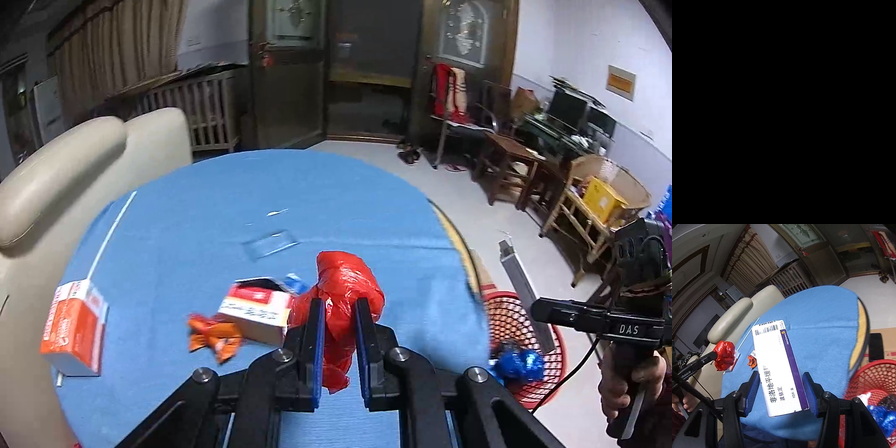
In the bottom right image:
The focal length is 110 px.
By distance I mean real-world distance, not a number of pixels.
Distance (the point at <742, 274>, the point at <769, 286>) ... 312.8 cm
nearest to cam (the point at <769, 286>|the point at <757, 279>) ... The point at <769, 286>
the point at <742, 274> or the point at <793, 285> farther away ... The point at <742, 274>
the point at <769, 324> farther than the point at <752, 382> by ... 4.4 cm
